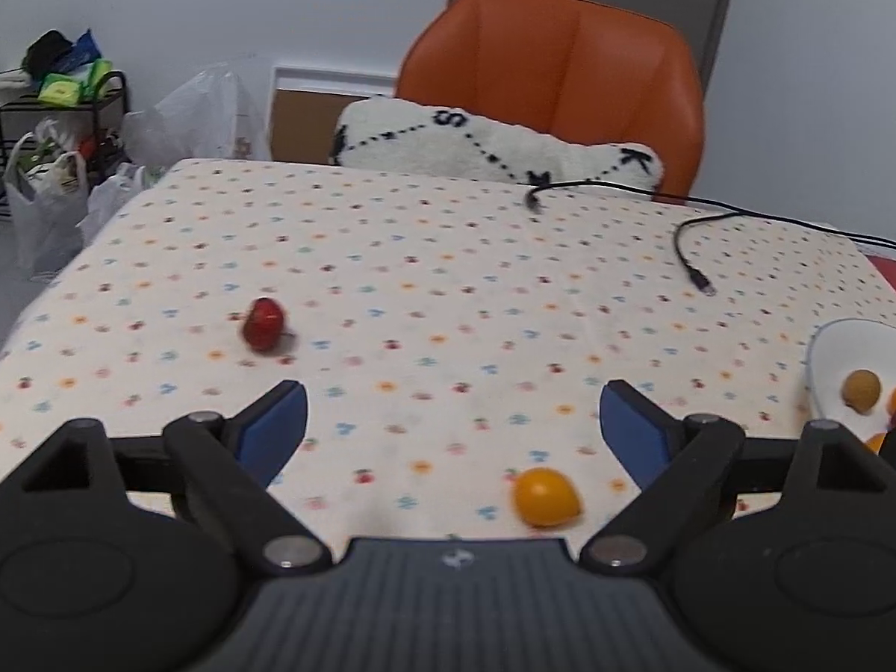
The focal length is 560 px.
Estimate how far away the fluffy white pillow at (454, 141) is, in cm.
80.0
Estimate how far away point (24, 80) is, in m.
1.276
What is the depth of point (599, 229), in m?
0.447
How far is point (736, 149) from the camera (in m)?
1.477
